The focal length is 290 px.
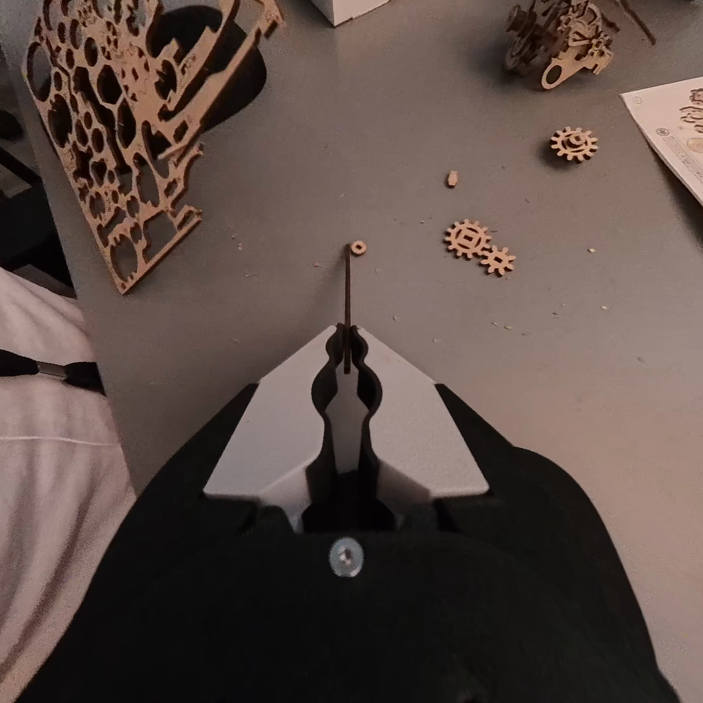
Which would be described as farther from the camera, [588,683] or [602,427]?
[602,427]

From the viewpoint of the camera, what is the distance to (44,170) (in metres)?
0.244

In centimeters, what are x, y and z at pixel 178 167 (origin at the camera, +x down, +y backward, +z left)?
(-9.0, -14.4, 8.4)

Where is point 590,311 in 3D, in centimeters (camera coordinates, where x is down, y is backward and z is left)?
(-2.4, -17.7, -14.3)

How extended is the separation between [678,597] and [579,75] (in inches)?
13.37

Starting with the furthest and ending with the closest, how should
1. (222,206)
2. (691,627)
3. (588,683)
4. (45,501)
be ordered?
(222,206) → (45,501) → (691,627) → (588,683)

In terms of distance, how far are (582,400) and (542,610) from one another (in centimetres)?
15.6

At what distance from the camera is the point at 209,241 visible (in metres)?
0.213

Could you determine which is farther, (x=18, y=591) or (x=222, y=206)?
(x=222, y=206)

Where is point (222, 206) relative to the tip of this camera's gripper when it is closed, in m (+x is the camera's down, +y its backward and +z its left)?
(-0.095, -0.067, 0.095)

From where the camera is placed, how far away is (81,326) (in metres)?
0.211

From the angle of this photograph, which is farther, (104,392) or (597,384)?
(104,392)

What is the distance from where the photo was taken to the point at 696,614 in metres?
0.134

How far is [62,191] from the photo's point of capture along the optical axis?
0.236 metres

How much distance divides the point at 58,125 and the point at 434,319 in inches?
10.95

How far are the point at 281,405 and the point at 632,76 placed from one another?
1.149 feet

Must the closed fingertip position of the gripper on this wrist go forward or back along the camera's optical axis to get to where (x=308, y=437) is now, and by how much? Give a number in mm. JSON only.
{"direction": "back", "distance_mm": 76}

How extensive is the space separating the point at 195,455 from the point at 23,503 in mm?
163

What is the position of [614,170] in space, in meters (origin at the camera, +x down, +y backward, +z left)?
(-0.124, -0.202, -0.180)

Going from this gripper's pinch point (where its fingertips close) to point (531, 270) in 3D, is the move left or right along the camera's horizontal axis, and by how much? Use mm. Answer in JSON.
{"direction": "right", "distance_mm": 116}

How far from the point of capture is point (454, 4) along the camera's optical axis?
0.853ft

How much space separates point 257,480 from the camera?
0.066m

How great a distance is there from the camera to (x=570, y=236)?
0.191m

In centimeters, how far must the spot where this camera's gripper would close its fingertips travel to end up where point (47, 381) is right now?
19.0

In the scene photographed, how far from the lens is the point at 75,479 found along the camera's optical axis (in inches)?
6.70

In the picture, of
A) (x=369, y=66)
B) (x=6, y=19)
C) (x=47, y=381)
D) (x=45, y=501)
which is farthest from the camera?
(x=6, y=19)
